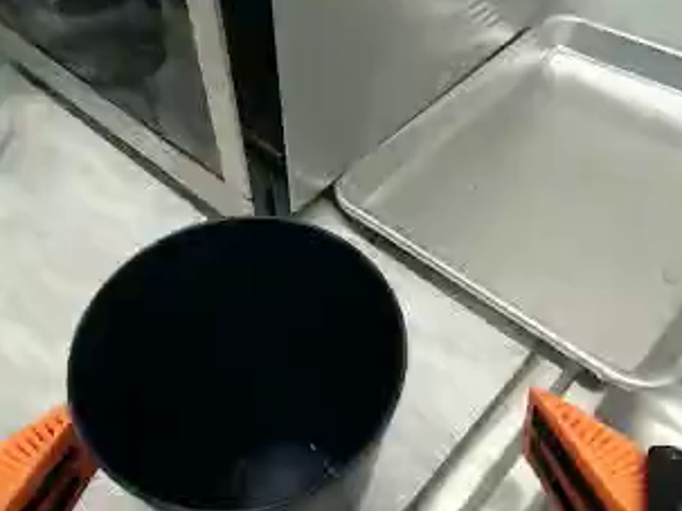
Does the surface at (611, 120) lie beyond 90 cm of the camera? No.
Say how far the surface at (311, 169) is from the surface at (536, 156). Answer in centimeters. 19.9 cm.
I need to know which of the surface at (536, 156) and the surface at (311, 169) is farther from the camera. The surface at (536, 156).
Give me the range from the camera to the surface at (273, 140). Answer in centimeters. 29.7 cm.
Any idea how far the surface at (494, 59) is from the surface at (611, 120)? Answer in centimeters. 11.1 cm.
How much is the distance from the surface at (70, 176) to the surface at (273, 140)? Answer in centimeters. 21.6 cm.
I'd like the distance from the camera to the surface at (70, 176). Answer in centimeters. 41.9 cm.
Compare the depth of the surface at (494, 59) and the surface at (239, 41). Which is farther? The surface at (494, 59).
